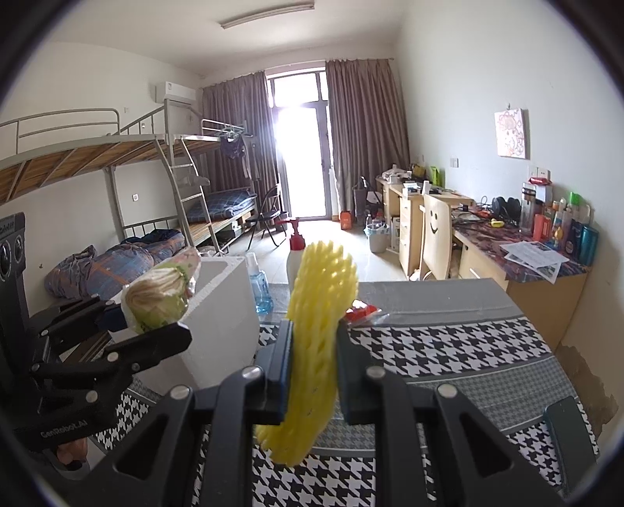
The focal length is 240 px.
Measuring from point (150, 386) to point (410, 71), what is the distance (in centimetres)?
370.5

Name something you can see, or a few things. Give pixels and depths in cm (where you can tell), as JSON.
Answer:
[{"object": "spray bottle", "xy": [295, 257]}, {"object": "small blue bottle", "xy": [260, 291], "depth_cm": 47.1}, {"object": "yellow foam net sleeve", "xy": [320, 308]}]

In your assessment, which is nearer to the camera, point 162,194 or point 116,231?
point 116,231

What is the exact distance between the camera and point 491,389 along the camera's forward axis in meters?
0.235

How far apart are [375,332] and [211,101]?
445.2 cm

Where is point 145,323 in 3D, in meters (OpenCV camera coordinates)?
(-0.089, 0.030, 0.102)

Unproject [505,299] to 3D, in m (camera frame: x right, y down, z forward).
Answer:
(0.439, 0.077, 0.410)

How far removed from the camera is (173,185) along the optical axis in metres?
1.606

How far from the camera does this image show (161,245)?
63.54 inches

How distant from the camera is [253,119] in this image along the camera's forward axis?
325.0cm

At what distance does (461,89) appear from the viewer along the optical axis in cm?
124.5

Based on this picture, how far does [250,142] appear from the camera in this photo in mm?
3294

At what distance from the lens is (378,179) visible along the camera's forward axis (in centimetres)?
304.7

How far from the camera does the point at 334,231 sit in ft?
11.178

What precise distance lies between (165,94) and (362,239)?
3.441m

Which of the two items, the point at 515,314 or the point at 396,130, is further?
the point at 396,130

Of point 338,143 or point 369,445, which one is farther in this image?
point 338,143

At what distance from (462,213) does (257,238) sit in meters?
2.835
